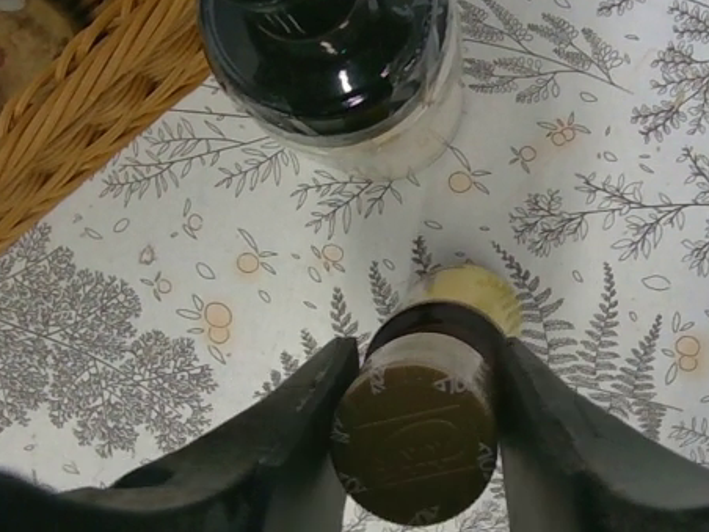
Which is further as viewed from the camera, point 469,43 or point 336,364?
point 469,43

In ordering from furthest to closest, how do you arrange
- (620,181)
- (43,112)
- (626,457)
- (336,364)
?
(620,181) → (43,112) → (336,364) → (626,457)

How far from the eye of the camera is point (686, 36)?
0.239 meters

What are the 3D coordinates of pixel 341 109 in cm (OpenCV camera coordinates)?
(-0.3, -3.5, 15.2)

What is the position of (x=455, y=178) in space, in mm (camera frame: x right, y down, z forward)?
(39, -33, 256)

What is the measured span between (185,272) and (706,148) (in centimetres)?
20.6

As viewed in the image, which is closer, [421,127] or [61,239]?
[421,127]

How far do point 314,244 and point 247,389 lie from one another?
64mm

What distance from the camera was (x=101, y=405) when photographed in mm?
286

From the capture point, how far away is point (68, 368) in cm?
28.8

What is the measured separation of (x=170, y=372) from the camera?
11.03 inches

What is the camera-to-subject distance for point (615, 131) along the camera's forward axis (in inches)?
9.64

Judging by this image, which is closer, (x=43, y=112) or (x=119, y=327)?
(x=43, y=112)

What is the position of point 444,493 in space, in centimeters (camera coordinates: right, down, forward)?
(1.5, 3.6, 10.7)

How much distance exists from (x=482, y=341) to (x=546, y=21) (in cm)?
16.6

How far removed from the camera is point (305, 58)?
146mm

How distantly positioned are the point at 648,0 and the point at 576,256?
99 millimetres

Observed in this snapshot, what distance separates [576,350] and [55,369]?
8.22 inches

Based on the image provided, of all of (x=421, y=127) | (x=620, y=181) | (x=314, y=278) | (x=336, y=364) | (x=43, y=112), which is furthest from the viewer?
(x=314, y=278)

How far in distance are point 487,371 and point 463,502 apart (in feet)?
0.074

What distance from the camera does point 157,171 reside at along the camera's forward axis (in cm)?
27.7

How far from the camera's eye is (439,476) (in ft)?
0.351

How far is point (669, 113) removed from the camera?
24.1 centimetres
